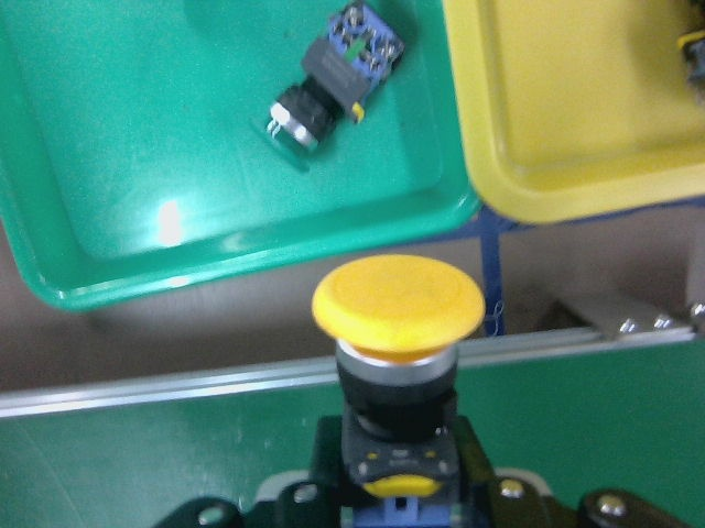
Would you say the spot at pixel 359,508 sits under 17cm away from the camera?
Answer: Yes.
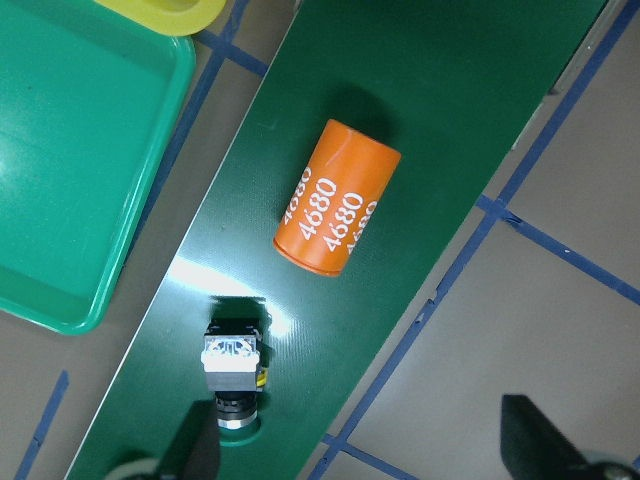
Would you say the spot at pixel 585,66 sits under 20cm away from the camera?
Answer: No.
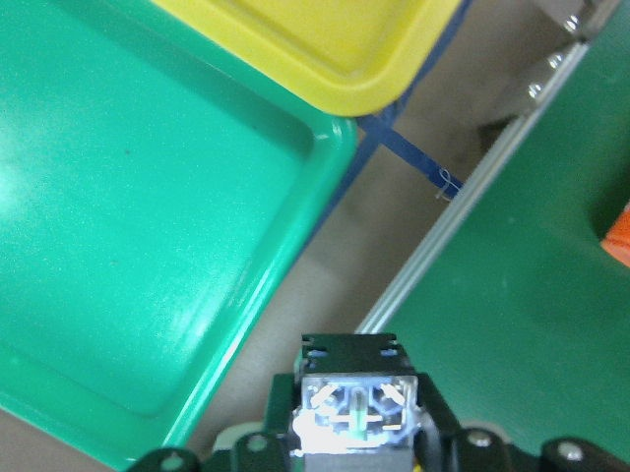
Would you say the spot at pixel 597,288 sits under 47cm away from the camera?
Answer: Yes.
